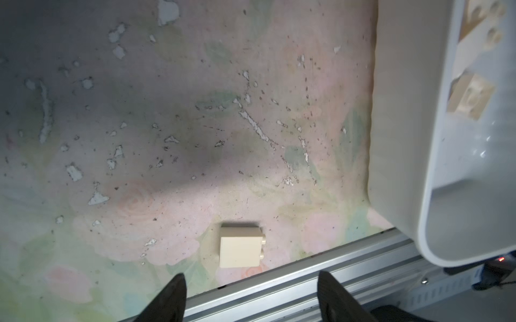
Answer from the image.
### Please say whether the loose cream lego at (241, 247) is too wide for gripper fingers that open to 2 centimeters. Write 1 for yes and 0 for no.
1

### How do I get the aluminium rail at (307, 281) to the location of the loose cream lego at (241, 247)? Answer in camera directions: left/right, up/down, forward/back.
7.4 centimeters left / 5.4 centimeters up / 4.4 centimeters back

